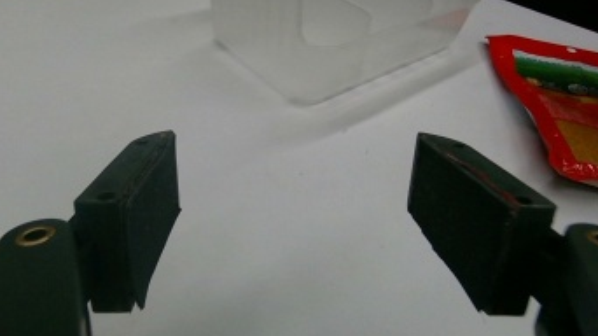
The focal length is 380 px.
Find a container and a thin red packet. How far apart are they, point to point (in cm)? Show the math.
Container: at (341, 0), depth ≈ 27.6 cm
Thin red packet: at (565, 79), depth ≈ 33.7 cm
Gap across the image ≈ 22.0 cm
Depth gap = 33.7 − 27.6 = 6.1 cm
Distance = √(gap across the image² + depth gap²) = √(22.0² + 6.1²) = 22.8 cm
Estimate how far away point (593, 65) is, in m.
0.360
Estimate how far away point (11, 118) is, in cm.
24.4
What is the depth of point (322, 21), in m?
0.299
